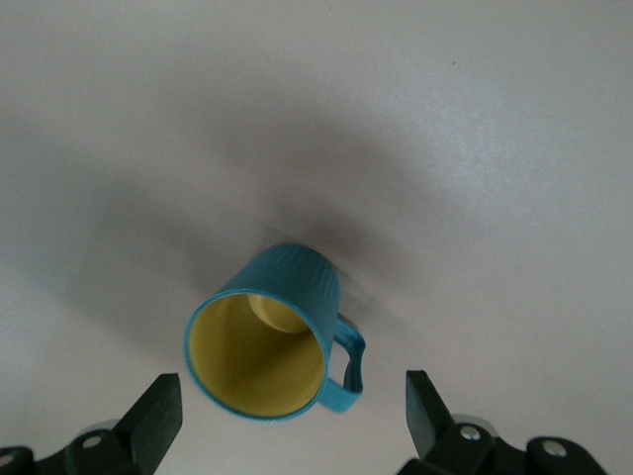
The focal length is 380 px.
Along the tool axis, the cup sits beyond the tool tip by 119 mm.
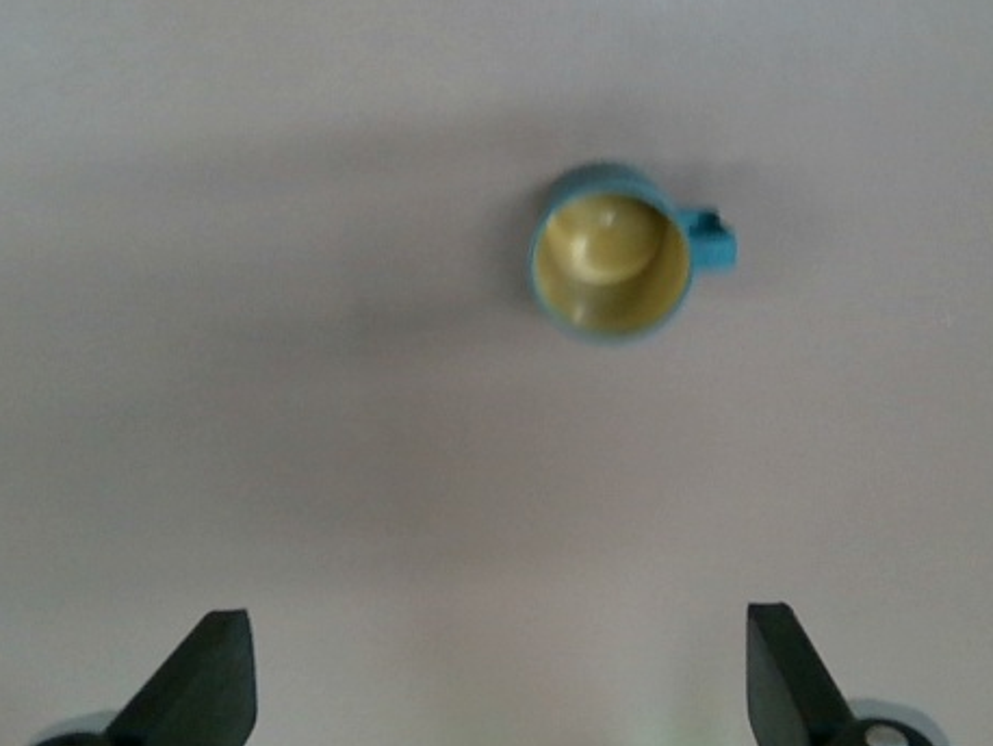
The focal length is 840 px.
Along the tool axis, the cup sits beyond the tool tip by 348 mm.
